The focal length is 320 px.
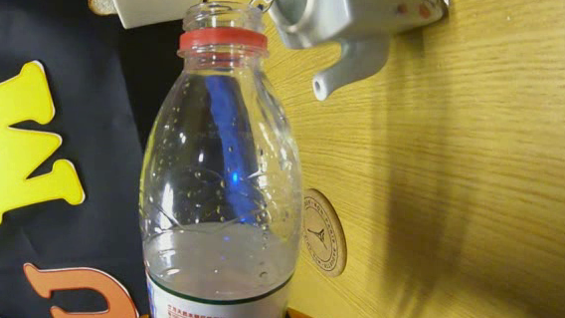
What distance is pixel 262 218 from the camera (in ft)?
0.31

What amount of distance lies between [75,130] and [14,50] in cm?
25.6

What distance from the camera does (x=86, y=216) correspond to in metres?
0.58

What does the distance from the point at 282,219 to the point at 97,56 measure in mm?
614

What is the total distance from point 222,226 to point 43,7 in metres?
0.71

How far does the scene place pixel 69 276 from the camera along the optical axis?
1.952 ft

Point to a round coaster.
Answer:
(324,232)

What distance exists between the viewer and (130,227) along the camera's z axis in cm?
61.4

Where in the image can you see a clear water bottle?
(222, 218)

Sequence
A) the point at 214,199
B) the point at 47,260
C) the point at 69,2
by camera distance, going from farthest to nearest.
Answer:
the point at 47,260 → the point at 69,2 → the point at 214,199

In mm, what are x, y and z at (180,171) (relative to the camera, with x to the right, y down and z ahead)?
(-30, 4, 90)

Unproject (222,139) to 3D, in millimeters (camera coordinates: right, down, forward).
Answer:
(-17, -7, 92)

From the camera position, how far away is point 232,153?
9.2 cm

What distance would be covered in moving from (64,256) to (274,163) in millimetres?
739

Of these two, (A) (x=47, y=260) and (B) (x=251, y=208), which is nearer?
(B) (x=251, y=208)

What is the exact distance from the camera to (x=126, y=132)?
576mm

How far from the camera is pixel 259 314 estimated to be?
9.5cm

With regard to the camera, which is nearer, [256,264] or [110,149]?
[256,264]

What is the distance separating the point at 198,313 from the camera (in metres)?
0.09
